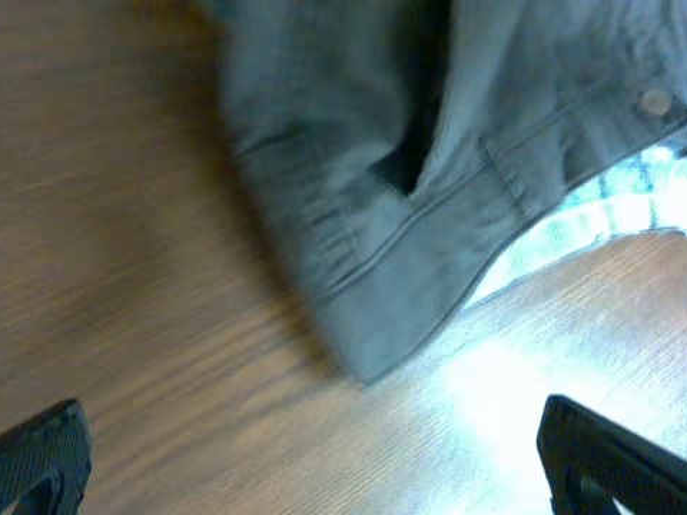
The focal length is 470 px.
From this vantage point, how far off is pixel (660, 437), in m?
Roughly 0.238 m.
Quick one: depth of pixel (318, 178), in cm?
Roughly 17.6 cm.
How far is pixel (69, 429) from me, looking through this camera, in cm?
Roughly 8.5 cm.
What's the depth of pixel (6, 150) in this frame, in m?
Roughly 0.138 m.
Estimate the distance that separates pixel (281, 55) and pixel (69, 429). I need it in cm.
Roughly 14.8 cm.
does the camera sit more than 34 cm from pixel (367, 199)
No.
